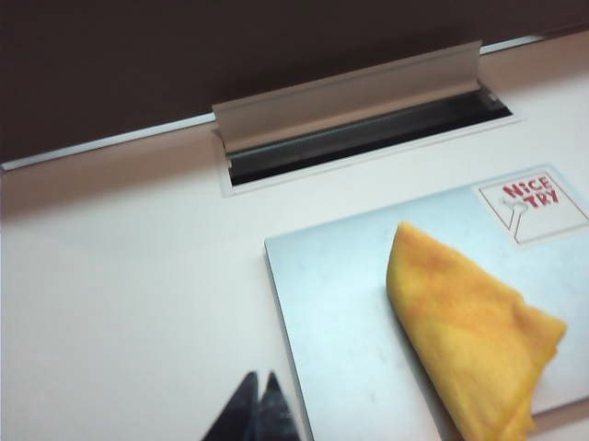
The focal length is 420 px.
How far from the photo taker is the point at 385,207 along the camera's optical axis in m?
0.441

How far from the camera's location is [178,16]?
18.42 inches

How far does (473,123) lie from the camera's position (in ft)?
1.761

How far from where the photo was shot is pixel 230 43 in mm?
506

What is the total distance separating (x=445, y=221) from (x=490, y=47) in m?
0.367

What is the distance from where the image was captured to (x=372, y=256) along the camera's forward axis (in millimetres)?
404

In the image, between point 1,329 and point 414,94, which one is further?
point 414,94

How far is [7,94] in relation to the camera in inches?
19.30

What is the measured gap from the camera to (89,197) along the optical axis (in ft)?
1.731

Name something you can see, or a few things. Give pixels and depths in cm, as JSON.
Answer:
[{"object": "laptop", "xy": [350, 311], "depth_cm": 36.9}, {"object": "rag", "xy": [468, 341], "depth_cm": 29.0}, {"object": "sticker", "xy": [532, 202], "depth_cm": 42.2}]

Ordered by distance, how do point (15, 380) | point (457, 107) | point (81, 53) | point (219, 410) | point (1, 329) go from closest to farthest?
point (219, 410) < point (15, 380) < point (1, 329) < point (81, 53) < point (457, 107)

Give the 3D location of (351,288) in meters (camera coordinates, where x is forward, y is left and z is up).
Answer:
(0.384, -0.045, -0.062)

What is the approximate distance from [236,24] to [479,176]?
1.087 ft

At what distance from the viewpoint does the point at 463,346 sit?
0.289 meters

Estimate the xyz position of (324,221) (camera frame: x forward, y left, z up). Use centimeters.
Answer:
(46.2, -2.4, 0.0)

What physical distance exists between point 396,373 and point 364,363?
0.025 meters

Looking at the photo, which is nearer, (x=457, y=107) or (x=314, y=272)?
(x=314, y=272)

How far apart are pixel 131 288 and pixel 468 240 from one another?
34.4cm
